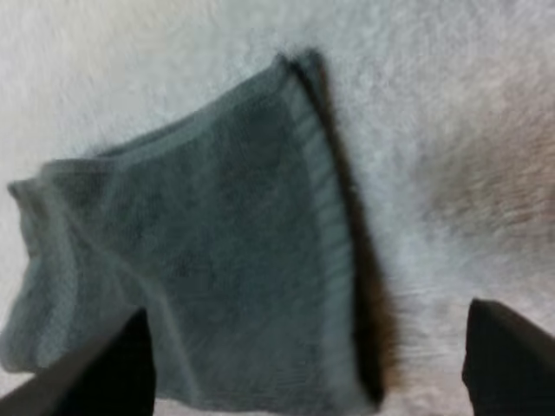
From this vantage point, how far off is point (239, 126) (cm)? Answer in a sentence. The camera sees point (239, 126) at a depth of 25.7 cm.
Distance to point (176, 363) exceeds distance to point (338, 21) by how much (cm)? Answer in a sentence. Behind point (338, 21), at a greater camera distance, sits point (176, 363), by 7.2 cm.
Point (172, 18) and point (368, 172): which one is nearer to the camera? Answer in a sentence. Of point (172, 18) and point (368, 172), nearest the camera position is point (368, 172).
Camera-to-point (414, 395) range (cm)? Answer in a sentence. Relative to the camera, point (414, 395) sits at a depth of 21.1 cm.
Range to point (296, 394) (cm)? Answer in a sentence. The distance from the camera to point (296, 394) is 24.5 cm.
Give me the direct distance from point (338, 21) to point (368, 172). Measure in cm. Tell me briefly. Straight-line distance, point (338, 21) to point (368, 172): 6.6 cm.
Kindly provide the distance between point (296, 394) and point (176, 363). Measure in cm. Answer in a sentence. Point (296, 394) and point (176, 363) are 8.5 cm apart.
